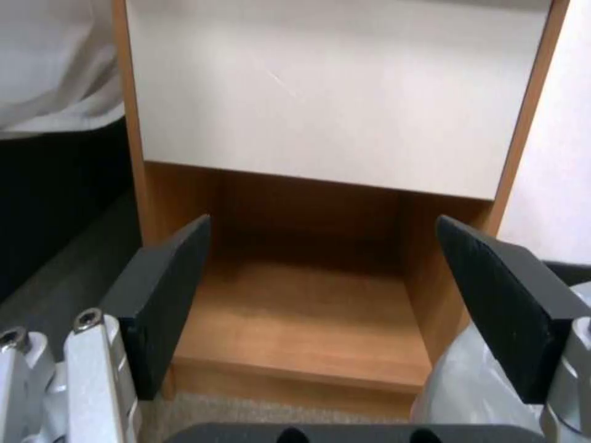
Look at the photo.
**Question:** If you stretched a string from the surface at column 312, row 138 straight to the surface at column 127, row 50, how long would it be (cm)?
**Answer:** roughly 17.9 centimeters

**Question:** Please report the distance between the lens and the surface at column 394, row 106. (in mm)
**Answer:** roughly 274 millimeters

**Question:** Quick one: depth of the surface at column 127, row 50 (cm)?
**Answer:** roughly 27.2 centimeters

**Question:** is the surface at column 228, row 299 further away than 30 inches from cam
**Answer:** no

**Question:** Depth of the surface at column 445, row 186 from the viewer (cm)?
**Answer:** roughly 29.9 centimeters

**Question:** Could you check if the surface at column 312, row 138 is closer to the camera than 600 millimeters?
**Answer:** yes

